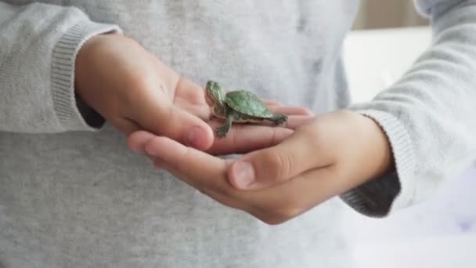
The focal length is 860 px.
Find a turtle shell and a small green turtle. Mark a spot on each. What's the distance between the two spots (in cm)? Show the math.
Turtle shell: pixel (247, 103), depth: about 52.1 cm
Small green turtle: pixel (239, 107), depth: about 51.1 cm
Difference in the image plane: about 0.6 cm
Depth difference = 52.1 - 51.1 = 1.0 cm
Straight-line distance = sqrt(difference in the image plane^2 + depth difference^2) = sqrt(0.6^2 + 1.0^2) = 1.2 cm
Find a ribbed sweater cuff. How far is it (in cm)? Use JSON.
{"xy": [67, 77], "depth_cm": 49.1}
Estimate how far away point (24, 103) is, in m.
0.503
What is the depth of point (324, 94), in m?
0.641
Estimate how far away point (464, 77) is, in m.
0.540
